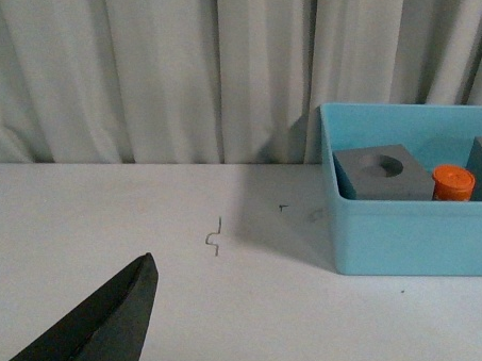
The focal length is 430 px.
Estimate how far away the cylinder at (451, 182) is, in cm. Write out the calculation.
Physical size ≈ 4.1 cm
Edges: (435, 182), (475, 182)
Size in pixels = 475 − 435 = 40 px
Distance = focal length × physical size / size in pixels = 430 × 4.1 / 40 = 44.1 cm
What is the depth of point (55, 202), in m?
0.56
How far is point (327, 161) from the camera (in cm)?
48.7
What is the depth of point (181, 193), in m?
0.58
